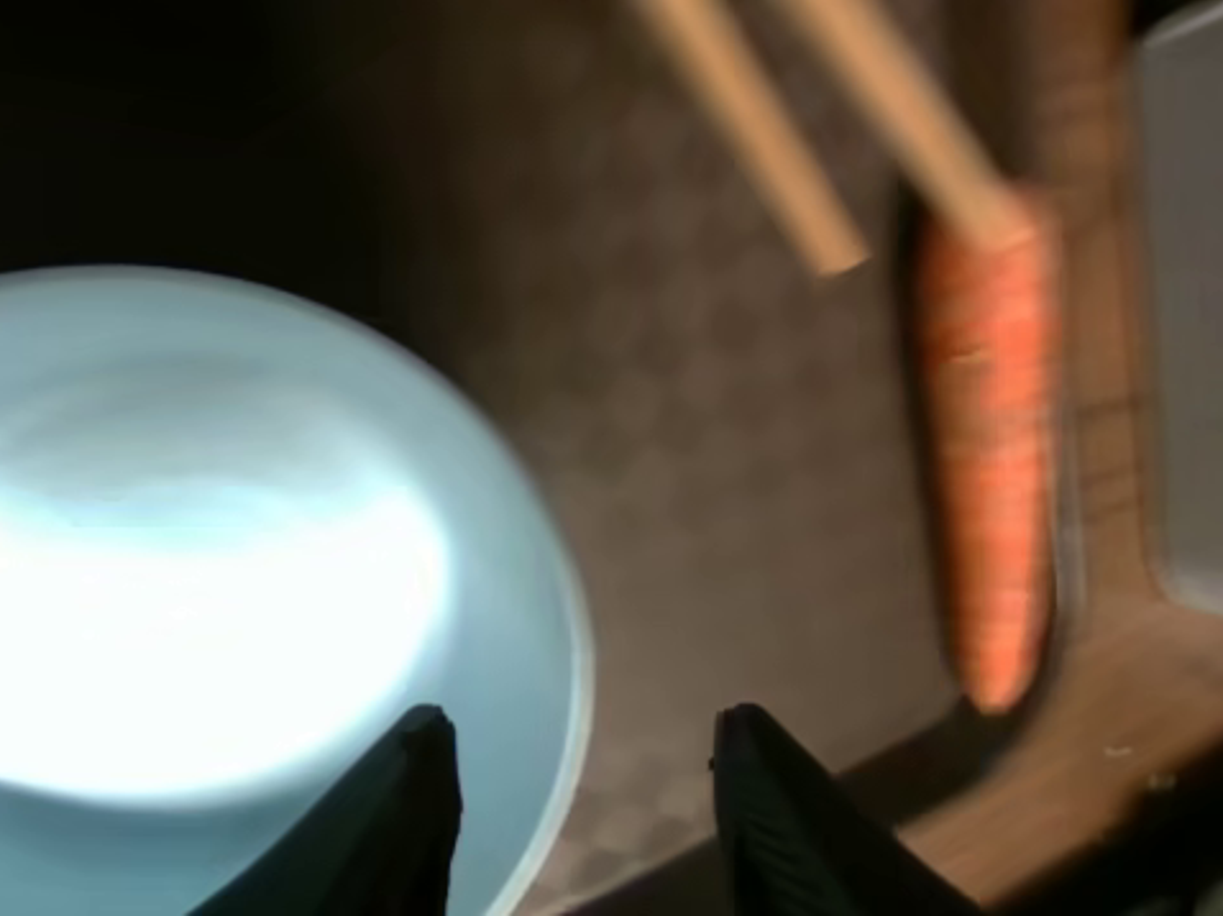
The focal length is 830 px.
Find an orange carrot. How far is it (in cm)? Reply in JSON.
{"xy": [988, 318], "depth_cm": 17.5}
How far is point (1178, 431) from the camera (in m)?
0.229
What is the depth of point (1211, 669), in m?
0.269
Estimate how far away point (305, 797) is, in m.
0.158
